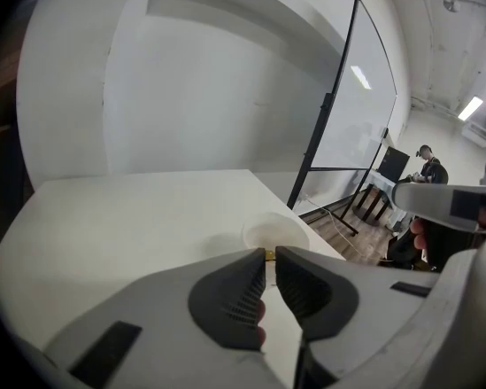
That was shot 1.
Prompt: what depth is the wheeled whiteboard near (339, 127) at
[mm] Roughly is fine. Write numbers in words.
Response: four hundred fifty-two millimetres

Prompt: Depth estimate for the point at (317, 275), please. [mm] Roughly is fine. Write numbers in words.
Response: sixty millimetres

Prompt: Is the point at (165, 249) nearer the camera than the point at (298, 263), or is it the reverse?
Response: the point at (298, 263)

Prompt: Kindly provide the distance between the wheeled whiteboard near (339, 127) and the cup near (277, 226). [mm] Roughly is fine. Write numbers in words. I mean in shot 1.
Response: five hundred fifty-five millimetres

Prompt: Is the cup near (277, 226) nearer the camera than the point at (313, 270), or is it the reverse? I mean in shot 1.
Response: the point at (313, 270)

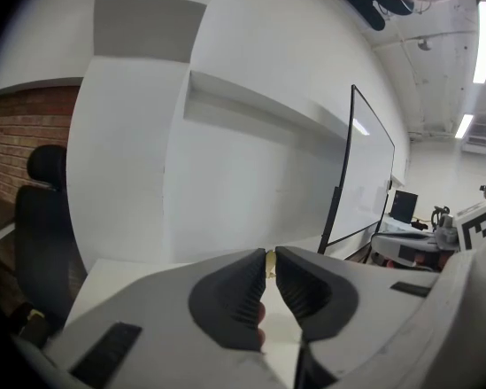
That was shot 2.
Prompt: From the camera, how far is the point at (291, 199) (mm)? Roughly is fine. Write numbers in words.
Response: eight hundred nineteen millimetres

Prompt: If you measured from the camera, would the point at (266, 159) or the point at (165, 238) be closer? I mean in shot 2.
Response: the point at (165, 238)

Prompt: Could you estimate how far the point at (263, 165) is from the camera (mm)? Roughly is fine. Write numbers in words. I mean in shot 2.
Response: six hundred eighty-seven millimetres

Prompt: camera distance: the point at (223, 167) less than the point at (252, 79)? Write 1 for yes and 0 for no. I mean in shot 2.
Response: 0

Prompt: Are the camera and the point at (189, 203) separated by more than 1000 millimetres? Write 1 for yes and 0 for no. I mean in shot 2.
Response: 0

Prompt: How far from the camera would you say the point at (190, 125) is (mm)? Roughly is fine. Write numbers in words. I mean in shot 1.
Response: five hundred six millimetres

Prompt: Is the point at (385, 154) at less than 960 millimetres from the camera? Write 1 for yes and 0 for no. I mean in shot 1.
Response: 0

